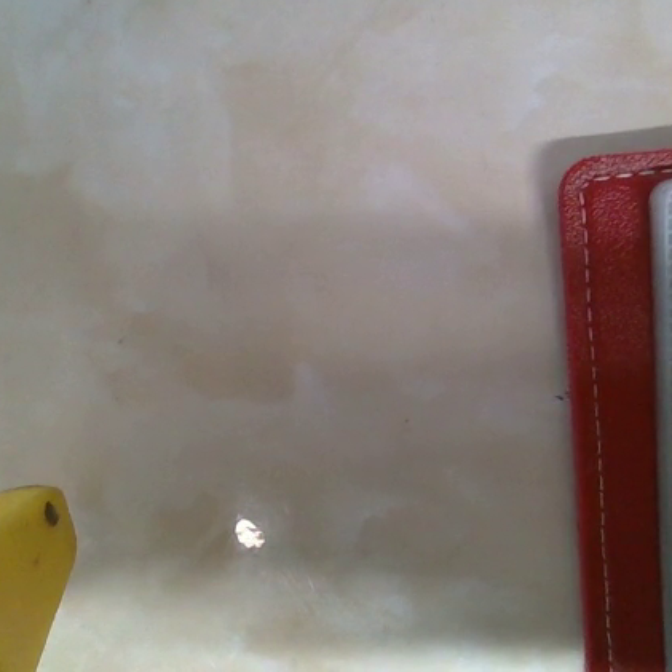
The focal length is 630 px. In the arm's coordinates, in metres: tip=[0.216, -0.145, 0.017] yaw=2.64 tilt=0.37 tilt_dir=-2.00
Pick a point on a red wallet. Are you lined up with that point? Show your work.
Red wallet: at (605, 192)
Where the gripper would land: (384, 497)
Offset right in the image ≈ 0.032 m
Offset up in the image ≈ 0.050 m
Image right, in the arm's axes = (cos(yaw), sin(yaw)) = (cos(2.64), sin(2.64)) = (-0.877, 0.481)
Image up, in the arm's axes = (-sin(yaw), cos(yaw)) = (-0.481, -0.877)
Move = offset right × image right + offset up × image up = 0.032 × (-0.877, 0.481) + 0.050 × (-0.481, -0.877) = (-0.052, -0.028) m
Goal = tip + move = (0.216, -0.145) + (-0.052, -0.028) = (0.164, -0.173) m
Distance to move = √((-0.052)² + (-0.028)²) = 0.059 m
Lined up (within 0.02 m)? 0.059 ≥ 0.02, so no
